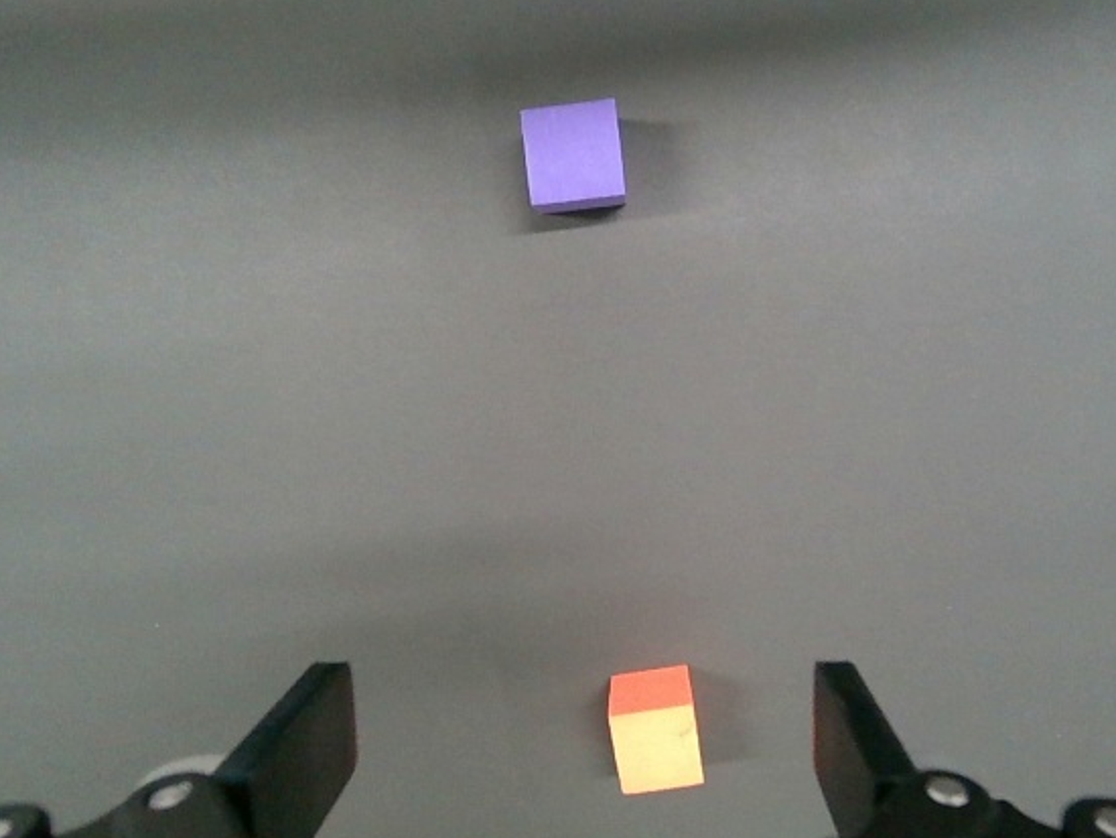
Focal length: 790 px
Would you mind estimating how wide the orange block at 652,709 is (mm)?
61 mm
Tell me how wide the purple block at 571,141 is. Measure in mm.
62 mm
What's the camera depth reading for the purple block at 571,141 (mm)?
503 mm
